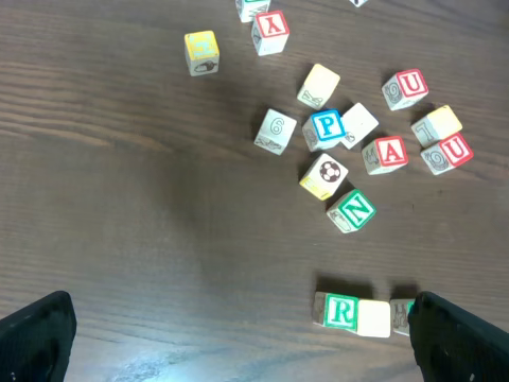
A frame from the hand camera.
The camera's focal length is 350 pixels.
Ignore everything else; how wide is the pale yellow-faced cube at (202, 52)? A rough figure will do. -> 3 cm
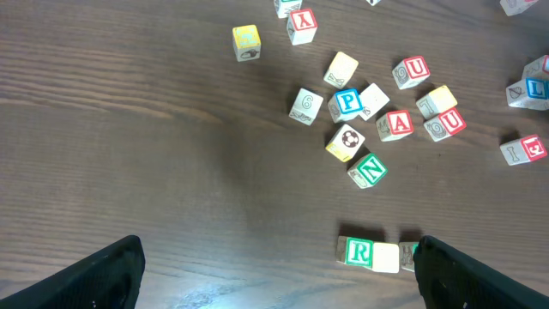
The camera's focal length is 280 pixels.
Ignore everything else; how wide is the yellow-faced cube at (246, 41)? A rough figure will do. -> 3 cm
